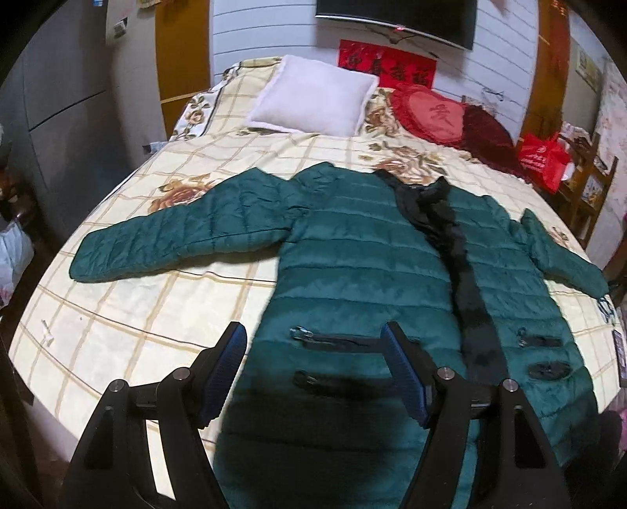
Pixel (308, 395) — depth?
6.7 inches

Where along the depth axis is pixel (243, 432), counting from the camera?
5.7 inches

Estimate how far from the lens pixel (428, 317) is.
8.7 inches

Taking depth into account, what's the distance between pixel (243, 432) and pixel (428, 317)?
7.9 inches

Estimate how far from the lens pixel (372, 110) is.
34.8 inches

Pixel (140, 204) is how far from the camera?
16.0 inches

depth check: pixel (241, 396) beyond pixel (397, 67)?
no

